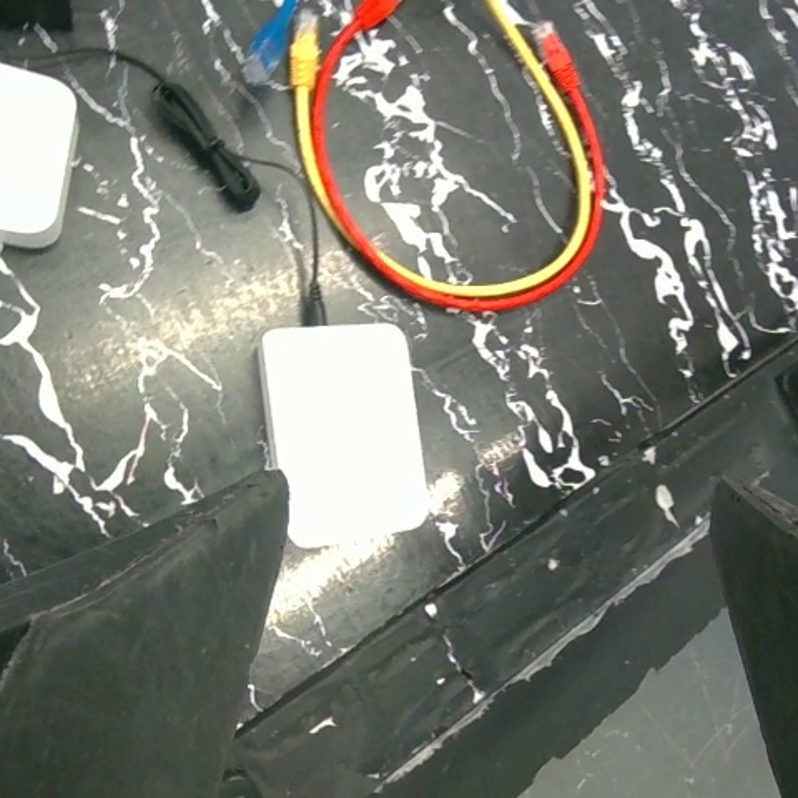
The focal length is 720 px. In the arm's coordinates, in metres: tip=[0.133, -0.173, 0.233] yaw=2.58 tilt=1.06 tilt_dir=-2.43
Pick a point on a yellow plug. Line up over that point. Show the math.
Yellow plug: pixel (311, 70)
Where the gripper would land: (287, 490)
Error right in the picture: about 0.003 m
Error up in the picture: about 0.216 m
Picture right, in the arm's axes = (cos(yaw), sin(yaw)) = (cos(2.58), sin(2.58)) = (-0.846, 0.533)
Picture up, in the arm's axes = (-sin(yaw), cos(yaw)) = (-0.533, -0.846)
Move = error right * picture right + error up * picture up = 0.003 * (-0.846, 0.533) + 0.216 * (-0.533, -0.846) = (-0.118, -0.181) m
New position = tip + move = (0.133, -0.173) + (-0.118, -0.181) = (0.015, -0.354) m
Distance to move = sqrt((-0.118)^2 + (-0.181)^2) = 0.216 m
Lined up before the move (within 0.02 m)? 0.216 >= 0.02, so no
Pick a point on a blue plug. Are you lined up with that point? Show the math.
Blue plug: pixel (273, 40)
Where the gripper would land: (287, 490)
Error right in the picture: about -0.019 m
Error up in the picture: about 0.214 m
Picture right, in the arm's axes = (cos(yaw), sin(yaw)) = (cos(2.58), sin(2.58)) = (-0.846, 0.533)
Picture up, in the arm's axes = (-sin(yaw), cos(yaw)) = (-0.533, -0.846)
Move = error right * picture right + error up * picture up = -0.019 * (-0.846, 0.533) + 0.214 * (-0.533, -0.846) = (-0.098, -0.191) m
New position = tip + move = (0.133, -0.173) + (-0.098, -0.191) = (0.035, -0.364) m
Distance to move = sqrt((-0.098)^2 + (-0.191)^2) = 0.215 m
Lined up (within 0.02 m)? 0.215 >= 0.02, so no
